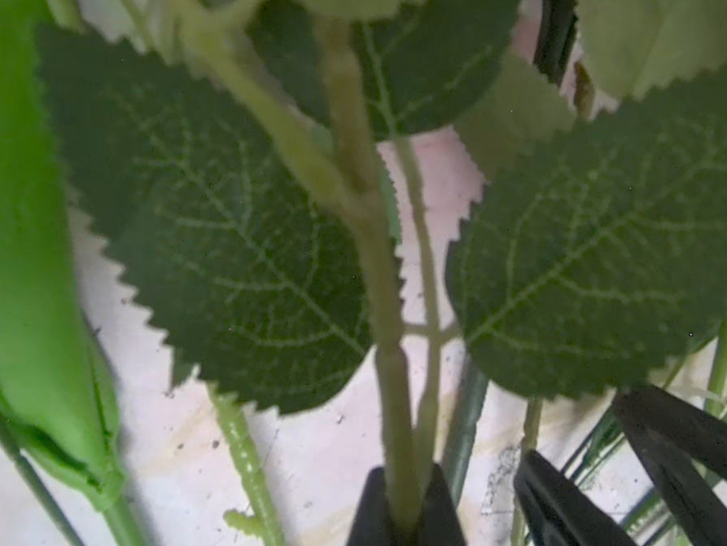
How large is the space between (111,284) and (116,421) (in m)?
0.028

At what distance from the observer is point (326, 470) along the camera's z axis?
15.8cm

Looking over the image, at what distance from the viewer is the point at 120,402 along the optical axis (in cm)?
13.5

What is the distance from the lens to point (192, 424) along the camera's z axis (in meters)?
0.142

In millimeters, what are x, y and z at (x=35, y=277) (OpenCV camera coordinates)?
(-59, 0, 106)

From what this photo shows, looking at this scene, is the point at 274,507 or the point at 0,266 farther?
the point at 274,507

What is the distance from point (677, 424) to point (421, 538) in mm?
79

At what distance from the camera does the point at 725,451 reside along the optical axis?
119mm

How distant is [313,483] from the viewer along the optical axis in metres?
0.157

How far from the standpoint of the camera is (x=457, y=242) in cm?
7.5

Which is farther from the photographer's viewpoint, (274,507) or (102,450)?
(274,507)

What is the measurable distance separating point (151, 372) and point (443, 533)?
8.1 cm

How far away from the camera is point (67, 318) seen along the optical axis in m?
0.113

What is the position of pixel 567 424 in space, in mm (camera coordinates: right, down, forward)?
(67, 45, 182)

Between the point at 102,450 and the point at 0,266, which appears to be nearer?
the point at 0,266

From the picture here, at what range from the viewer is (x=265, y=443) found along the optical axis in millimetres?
149

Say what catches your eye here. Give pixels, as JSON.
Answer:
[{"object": "leafy green rose stem", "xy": [377, 263]}]

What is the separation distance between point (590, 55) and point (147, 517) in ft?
0.472
